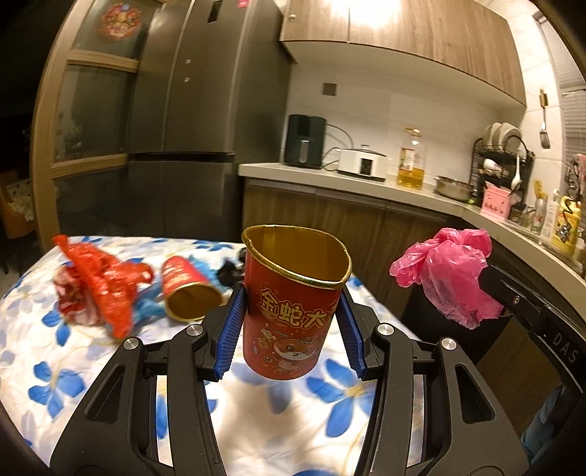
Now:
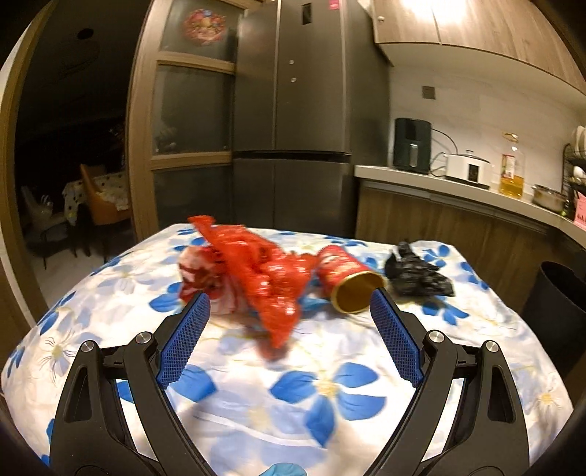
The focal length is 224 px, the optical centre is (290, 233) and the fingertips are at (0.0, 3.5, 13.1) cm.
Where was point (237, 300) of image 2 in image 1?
[98, 311]
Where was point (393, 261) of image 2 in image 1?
[230, 270]
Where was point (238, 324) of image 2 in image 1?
[102, 333]
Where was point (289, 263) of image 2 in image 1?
[124, 274]
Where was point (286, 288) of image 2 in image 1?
[120, 298]
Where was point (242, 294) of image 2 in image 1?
[97, 304]
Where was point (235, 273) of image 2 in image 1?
[88, 285]
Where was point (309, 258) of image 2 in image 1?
[146, 269]
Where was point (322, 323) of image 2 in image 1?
[164, 329]
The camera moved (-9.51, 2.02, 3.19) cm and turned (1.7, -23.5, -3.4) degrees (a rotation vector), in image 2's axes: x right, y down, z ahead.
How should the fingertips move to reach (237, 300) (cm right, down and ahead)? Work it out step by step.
Same point in image 1: (98, 311)
Lens distortion: too large to triangulate
Depth by eye ≈ 23.8 cm
Right of the camera ≈ -6.0 cm
Down from the camera ≈ 7.5 cm
From the fingertips = (right, down, depth) - fingertips = (-6.0, 7.5, 23.8) - (0.0, 3.5, 13.1) = (-6.0, 4.0, 10.7) cm
Between the fingers? no
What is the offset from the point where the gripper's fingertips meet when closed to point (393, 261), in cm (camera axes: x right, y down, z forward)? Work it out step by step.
Same point in image 1: (230, 270)
Lens distortion: too large to triangulate
Depth by eye ≈ 26.8 cm
Right of the camera ≈ 13.4 cm
Down from the camera ≈ 3.7 cm
From the fingertips = (right, down, depth) - fingertips = (13.4, 3.7, 26.8) - (0.0, 3.5, 13.1) = (13.4, 0.2, 13.7) cm
Between the fingers? no
